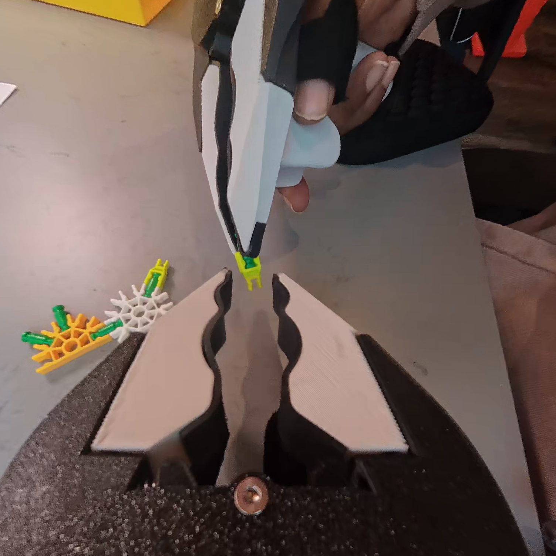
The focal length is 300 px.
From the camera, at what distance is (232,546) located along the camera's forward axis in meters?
0.041

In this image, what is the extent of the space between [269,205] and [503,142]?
5.672 ft

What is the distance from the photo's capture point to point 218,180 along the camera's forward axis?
14.7 cm

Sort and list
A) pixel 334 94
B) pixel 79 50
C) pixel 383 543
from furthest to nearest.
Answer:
pixel 79 50
pixel 334 94
pixel 383 543

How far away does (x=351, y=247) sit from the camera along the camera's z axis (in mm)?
211

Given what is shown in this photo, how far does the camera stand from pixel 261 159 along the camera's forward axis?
12.6 centimetres

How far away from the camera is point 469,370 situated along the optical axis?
0.175 m

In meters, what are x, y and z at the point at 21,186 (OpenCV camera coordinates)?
(-0.182, -0.064, 0.206)

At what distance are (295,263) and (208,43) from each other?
12.6cm

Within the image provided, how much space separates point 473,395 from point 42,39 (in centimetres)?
47.1

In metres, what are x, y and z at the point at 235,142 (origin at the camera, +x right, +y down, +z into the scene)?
(-0.018, -0.056, 0.131)

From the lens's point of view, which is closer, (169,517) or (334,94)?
(169,517)

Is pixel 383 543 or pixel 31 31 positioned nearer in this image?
pixel 383 543

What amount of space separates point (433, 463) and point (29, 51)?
1.411 ft

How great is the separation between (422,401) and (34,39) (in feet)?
1.448

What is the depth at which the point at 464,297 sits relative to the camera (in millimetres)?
201

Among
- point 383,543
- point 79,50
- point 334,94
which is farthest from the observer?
point 79,50

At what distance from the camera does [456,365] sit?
0.576 feet

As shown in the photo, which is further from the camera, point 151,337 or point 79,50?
point 79,50

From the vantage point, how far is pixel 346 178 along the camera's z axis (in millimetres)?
245

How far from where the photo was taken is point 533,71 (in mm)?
1775

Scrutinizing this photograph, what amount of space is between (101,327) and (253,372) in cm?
8.8

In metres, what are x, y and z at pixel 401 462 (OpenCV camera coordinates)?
(0.025, 0.038, 0.060)
